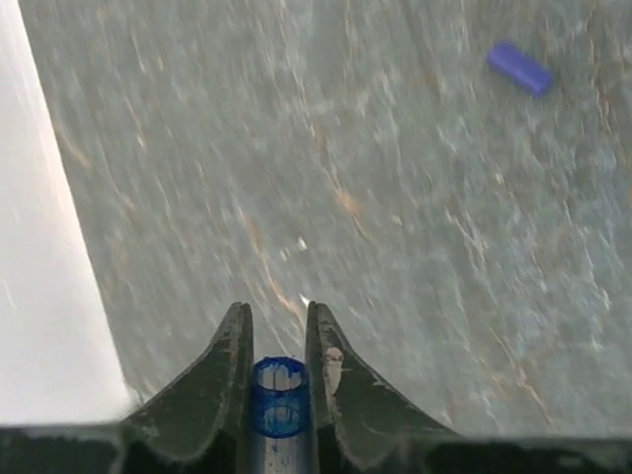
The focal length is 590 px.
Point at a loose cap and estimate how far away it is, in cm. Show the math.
Location: (519, 67)
Edge pixels: (492, 49), (550, 89)
Size in the image = sqrt((550 - 492)^2 + (89 - 49)^2) = 70 px
Real size ≈ 3.3 cm
Depth = focal length * real size / size in the image = 590 * 3.3 / 70 = 27.8 cm
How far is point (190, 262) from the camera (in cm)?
52.8
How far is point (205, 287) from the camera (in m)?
0.53
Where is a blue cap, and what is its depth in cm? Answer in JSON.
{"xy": [279, 399], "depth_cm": 11.2}
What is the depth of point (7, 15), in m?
0.58
